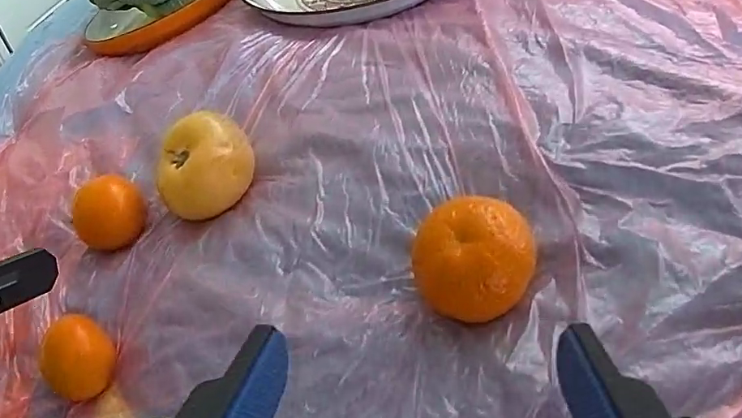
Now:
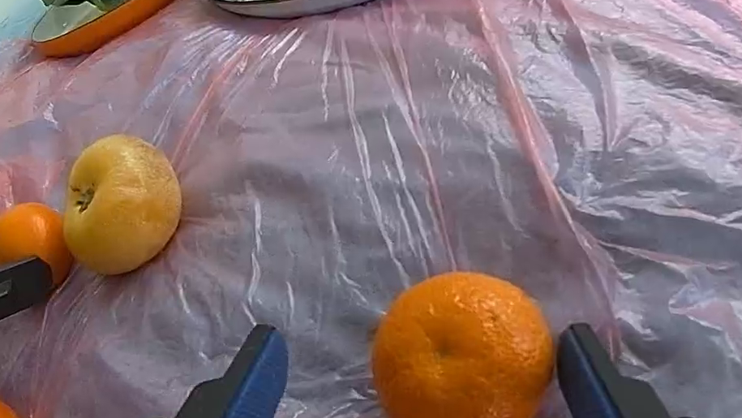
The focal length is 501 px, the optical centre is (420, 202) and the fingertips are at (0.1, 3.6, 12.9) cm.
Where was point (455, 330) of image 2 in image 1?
[470, 225]
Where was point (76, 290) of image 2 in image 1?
[161, 234]
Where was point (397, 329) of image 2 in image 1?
[430, 229]
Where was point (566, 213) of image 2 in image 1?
[545, 164]
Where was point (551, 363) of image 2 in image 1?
[534, 252]
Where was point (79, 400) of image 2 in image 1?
[171, 312]
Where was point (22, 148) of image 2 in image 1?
[97, 128]
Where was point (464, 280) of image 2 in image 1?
[474, 198]
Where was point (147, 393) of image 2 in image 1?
[233, 298]
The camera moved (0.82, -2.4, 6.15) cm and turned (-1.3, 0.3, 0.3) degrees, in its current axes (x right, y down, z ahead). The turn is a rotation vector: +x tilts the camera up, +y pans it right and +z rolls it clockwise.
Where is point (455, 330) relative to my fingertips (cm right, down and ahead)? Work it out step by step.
In image 1: (470, 225)
Lens distortion: small
Corrected for the turn = (470, 225) rotated by (1.3, -0.3, -0.3) degrees = (467, 213)
Disparity in y = 213 - 330 = -117 px
Pixels from centre = 213 - 202 = 11 px
Depth = (focal length * move down - pixels from centre * move ahead) / disparity = (501 * (-2.4) - 11 * 6.15) / (-117) = (-1202.4 - 67.65) / (-117) = -1270.05 / (-117) = 10.9 cm
Right of the camera = (x - centre x) * depth / focal length = (455 - 420) * 10.9 / 501 = 0.8 cm
Down from the camera = (y - centre y) * depth / focal length = (330 - 202) * 10.9 / 501 = 2.8 cm
Offset = (right, down, depth) - fingertips = (0.8, 2.8, 10.9) - (0.1, 3.6, 12.9) = (0.7, -0.8, -2.0) cm
Between the fingers? maybe
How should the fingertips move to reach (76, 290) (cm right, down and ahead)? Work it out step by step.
In image 1: (161, 234)
Lens distortion: too large to triangulate
Depth by eye: about 16.4 cm
Right of the camera: about -13.8 cm
Down from the camera: about 3.5 cm
Offset = (right, down, depth) - fingertips = (-13.8, 3.5, 16.4) - (0.1, 3.6, 12.9) = (-13.9, -0.1, 3.5) cm
Between the fingers? no
